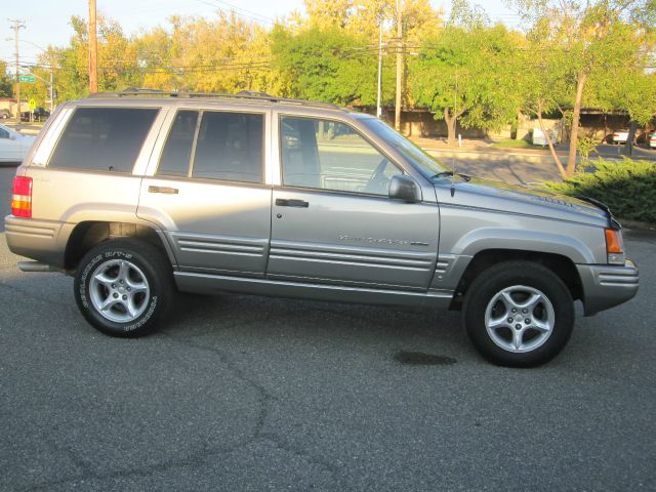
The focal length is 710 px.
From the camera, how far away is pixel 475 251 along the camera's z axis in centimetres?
513

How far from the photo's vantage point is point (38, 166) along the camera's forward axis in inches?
226

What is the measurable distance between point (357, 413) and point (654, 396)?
2.05 metres

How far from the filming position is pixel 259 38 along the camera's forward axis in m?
67.3

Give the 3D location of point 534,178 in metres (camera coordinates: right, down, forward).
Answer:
(7.58, -2.47, 26.12)

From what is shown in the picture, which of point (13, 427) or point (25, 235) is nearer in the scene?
point (13, 427)

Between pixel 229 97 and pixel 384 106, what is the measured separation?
59.4m

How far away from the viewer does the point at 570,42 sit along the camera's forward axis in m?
16.4

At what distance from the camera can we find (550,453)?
3.83m

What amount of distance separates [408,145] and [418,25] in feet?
237

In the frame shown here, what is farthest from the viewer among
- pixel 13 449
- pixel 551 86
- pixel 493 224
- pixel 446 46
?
pixel 446 46

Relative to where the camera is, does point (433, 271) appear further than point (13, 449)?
Yes

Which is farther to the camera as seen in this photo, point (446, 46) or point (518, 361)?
point (446, 46)

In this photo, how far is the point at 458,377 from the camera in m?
4.97

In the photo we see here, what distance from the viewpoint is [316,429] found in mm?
4035

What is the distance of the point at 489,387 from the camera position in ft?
15.7

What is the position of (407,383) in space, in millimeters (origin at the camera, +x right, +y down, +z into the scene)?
(538, 934, 4820)

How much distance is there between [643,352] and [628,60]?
12111 mm

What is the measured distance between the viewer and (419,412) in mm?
4328

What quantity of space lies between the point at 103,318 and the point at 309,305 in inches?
77.1

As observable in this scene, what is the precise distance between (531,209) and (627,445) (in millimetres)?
1823

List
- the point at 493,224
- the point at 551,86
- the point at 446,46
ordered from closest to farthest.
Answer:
the point at 493,224 → the point at 551,86 → the point at 446,46

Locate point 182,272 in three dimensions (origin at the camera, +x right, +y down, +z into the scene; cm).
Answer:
(-114, 21, 559)
